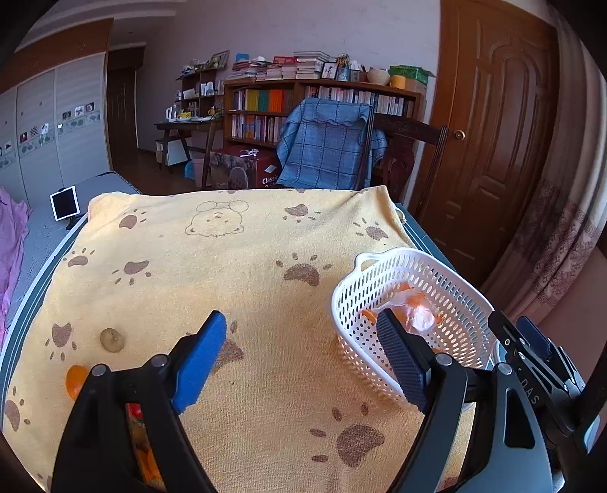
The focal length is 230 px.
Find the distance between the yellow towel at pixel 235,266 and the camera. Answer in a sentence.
The image puts the yellow towel at pixel 235,266 at a depth of 29.7 cm.
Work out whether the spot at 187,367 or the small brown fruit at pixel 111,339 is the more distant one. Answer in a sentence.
Comparing how far the spot at 187,367 and the small brown fruit at pixel 111,339 are from the camera, the farther is the small brown fruit at pixel 111,339.
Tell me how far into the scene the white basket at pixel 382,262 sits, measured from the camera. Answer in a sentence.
Measured from the camera, the white basket at pixel 382,262 is 24.0 cm away.
